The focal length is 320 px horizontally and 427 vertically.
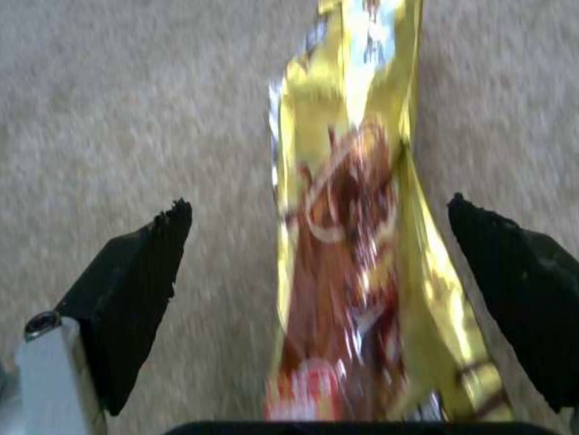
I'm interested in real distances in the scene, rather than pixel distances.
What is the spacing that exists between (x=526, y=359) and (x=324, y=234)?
6.2 cm

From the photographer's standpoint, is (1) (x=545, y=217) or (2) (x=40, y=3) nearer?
(1) (x=545, y=217)

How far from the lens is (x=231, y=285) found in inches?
5.60

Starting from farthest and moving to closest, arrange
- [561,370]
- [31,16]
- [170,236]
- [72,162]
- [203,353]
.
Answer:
[31,16], [72,162], [203,353], [170,236], [561,370]

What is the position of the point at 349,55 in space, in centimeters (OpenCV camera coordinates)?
(2.4, -4.8, 12.4)

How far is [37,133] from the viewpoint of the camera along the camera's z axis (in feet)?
0.66

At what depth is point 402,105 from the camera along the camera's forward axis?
0.376 feet

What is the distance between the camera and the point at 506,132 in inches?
5.56

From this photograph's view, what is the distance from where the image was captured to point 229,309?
139 mm

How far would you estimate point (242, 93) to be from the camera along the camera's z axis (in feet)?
0.59

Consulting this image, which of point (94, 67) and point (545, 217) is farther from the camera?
point (94, 67)

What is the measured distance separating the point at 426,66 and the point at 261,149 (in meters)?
0.09

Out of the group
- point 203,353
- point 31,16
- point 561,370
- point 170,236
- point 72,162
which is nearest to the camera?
point 561,370

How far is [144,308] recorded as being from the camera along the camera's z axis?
0.297 ft

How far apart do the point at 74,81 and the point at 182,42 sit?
7.6 cm

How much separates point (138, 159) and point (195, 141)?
0.110 feet

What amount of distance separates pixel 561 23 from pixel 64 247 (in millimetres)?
263

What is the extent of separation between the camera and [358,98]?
11.8 cm

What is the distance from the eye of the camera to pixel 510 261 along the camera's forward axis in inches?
3.43

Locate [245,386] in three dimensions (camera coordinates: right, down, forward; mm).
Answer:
(-17, 51, 126)

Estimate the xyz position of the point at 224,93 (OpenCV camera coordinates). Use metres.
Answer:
(-0.037, -0.054, 0.183)

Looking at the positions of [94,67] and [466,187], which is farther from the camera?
[94,67]

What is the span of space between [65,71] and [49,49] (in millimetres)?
28
